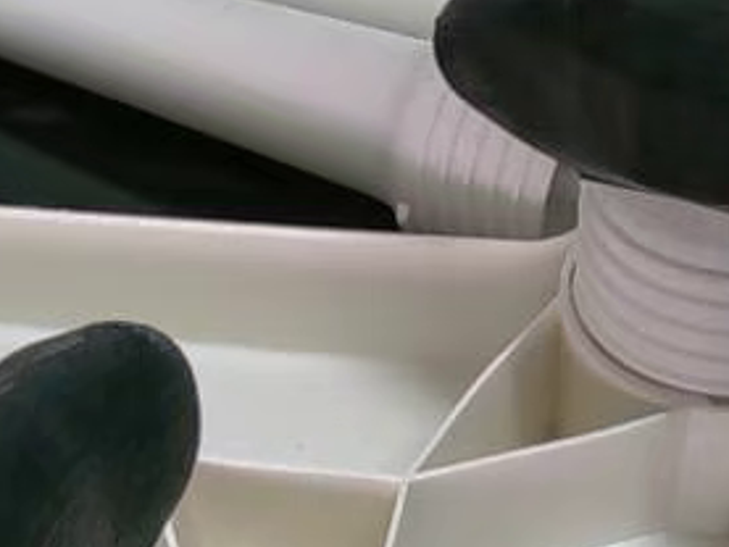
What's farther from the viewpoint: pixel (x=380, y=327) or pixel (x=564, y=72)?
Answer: pixel (x=380, y=327)
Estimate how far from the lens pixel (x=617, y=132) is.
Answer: 13.4 cm
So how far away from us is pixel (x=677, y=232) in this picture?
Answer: 13.9 cm
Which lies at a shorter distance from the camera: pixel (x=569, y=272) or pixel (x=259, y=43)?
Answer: pixel (x=569, y=272)
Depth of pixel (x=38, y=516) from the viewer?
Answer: 7.0 cm
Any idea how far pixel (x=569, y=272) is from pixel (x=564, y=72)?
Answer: 5.4 cm
